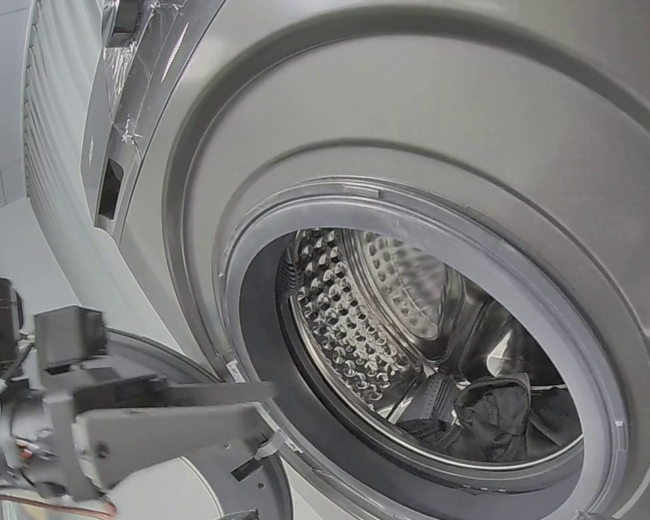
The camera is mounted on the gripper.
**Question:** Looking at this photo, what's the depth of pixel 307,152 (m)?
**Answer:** Estimated at 0.175 m.

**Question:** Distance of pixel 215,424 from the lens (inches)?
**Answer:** Pixel 215,424 sits about 5.4 in away.

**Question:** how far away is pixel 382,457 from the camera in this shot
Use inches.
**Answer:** The camera is 13.5 in from pixel 382,457.

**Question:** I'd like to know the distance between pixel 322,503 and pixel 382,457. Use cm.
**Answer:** My estimate is 14.1 cm.

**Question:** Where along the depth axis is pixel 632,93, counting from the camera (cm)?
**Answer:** 7.2 cm from the camera.

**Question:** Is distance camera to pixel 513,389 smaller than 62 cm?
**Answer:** Yes.

